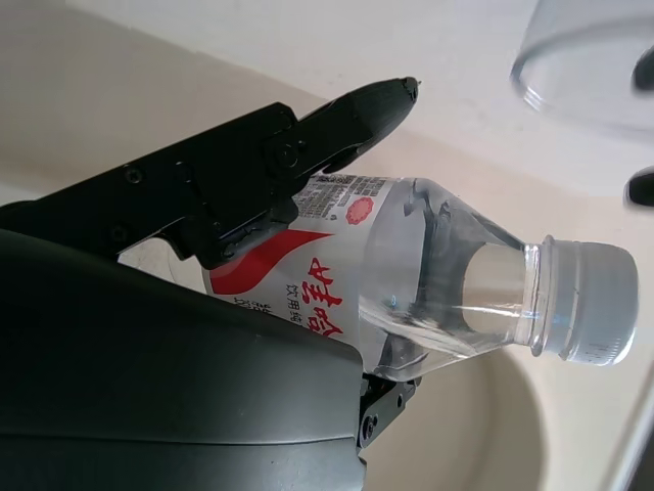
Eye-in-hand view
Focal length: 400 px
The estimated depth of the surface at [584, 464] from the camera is 0.605 metres.
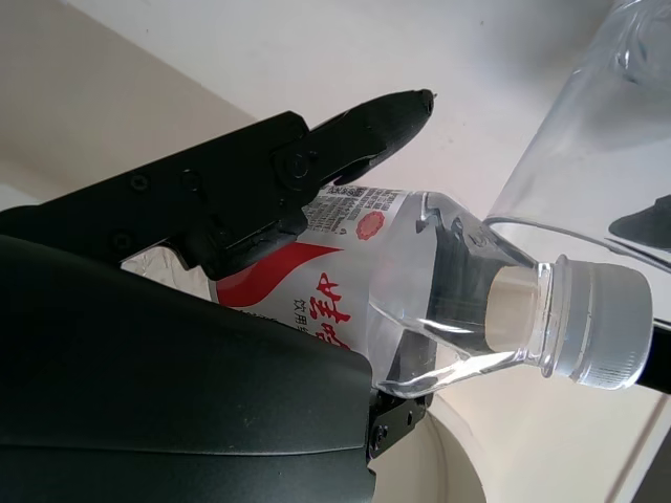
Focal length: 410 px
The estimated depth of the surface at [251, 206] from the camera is 0.083 metres.
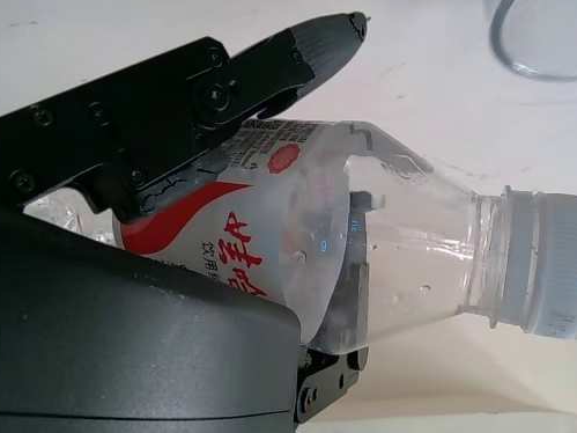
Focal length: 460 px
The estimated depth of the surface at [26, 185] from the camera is 0.070 metres.
